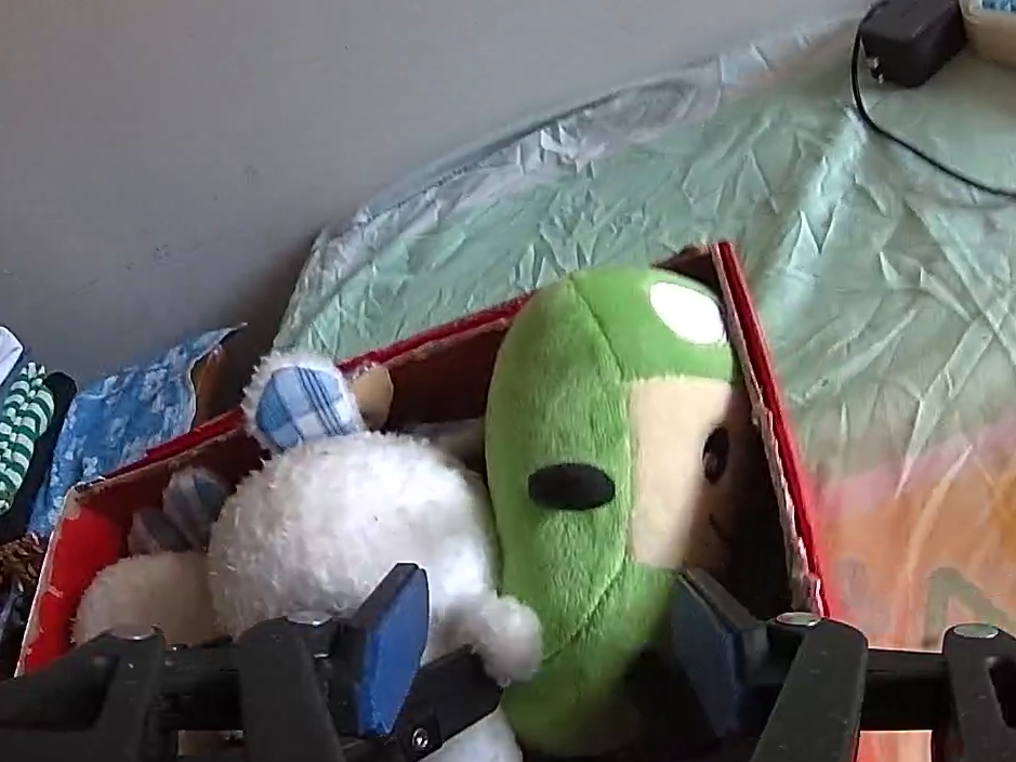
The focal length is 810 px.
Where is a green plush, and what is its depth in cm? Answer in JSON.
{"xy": [617, 430], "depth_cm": 18.4}
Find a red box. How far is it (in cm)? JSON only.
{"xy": [443, 371], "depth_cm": 25.8}
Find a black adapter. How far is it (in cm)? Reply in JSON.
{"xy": [912, 35], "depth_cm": 40.6}
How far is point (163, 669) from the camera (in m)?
0.08
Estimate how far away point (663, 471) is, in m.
0.18
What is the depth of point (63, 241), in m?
0.66
